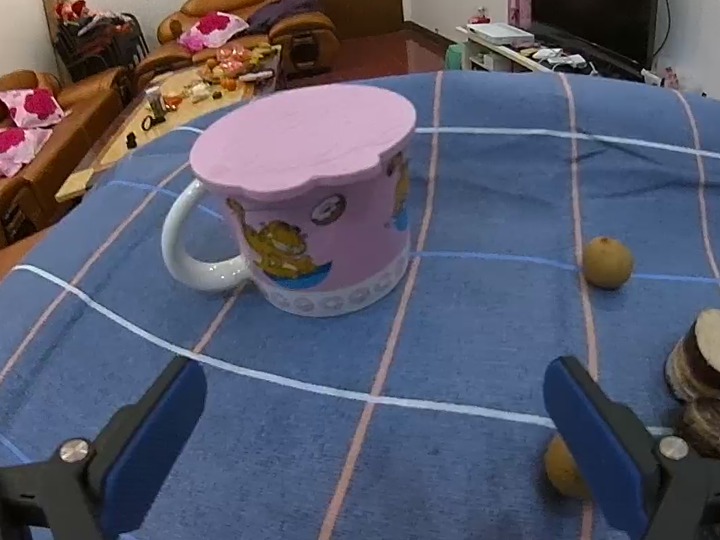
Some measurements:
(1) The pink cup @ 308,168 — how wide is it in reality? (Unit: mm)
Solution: 101 millimeters
